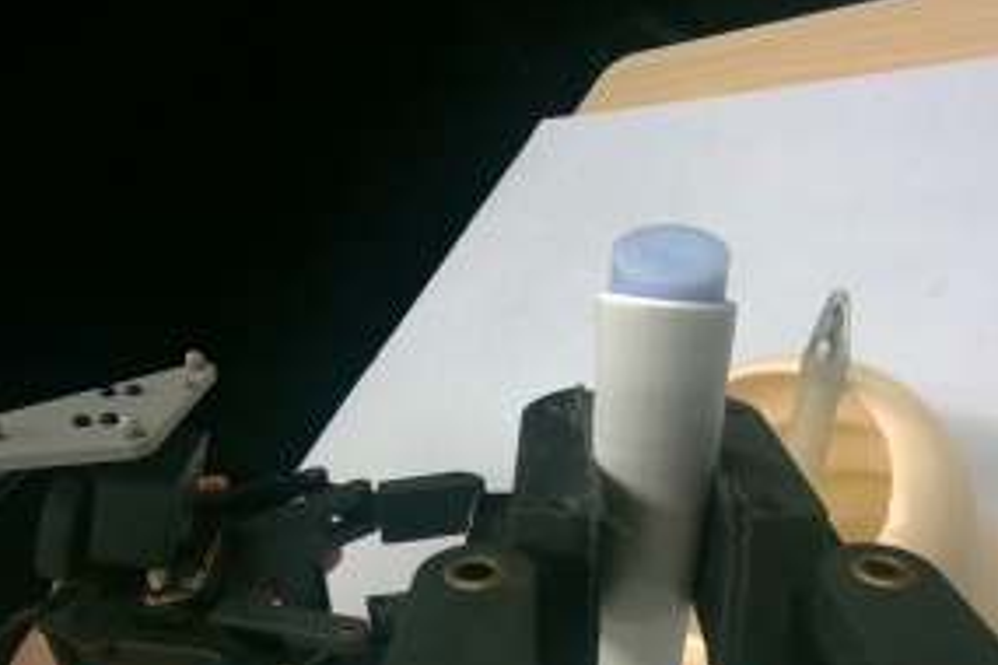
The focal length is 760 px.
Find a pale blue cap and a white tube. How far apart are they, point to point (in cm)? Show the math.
Pale blue cap: pixel (670, 260), depth ≈ 8.0 cm
White tube: pixel (667, 313), depth ≈ 7.9 cm
Gap in the image plane ≈ 0.6 cm
Depth gap = 8.0 - 7.9 = 0.1 cm
Straight-line distance = √(gap in the image plane² + depth gap²) = √(0.6² + 0.1²) = 0.6 cm
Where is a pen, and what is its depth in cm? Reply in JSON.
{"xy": [824, 355], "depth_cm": 18.8}
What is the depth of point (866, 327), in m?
0.326
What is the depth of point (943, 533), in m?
0.167
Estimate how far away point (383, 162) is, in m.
1.174
